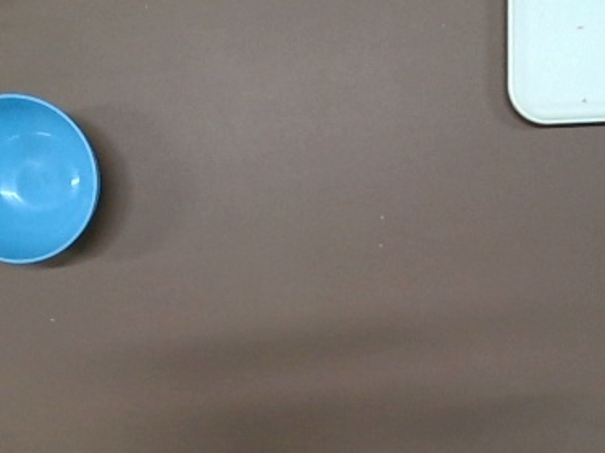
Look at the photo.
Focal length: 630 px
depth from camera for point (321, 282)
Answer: Maybe 0.552 meters.
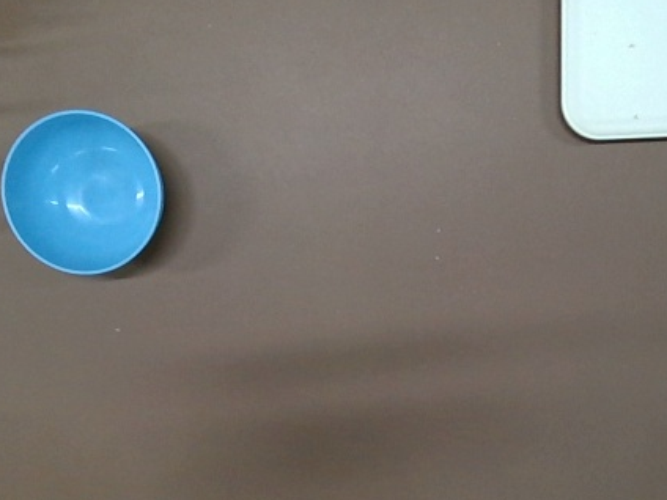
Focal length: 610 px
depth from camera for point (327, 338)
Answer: Maybe 0.555 meters.
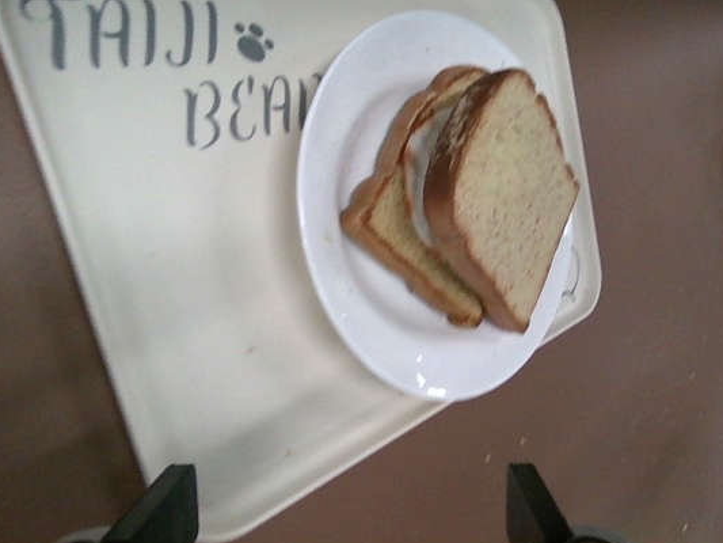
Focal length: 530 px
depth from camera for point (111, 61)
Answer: Maybe 0.231 meters.
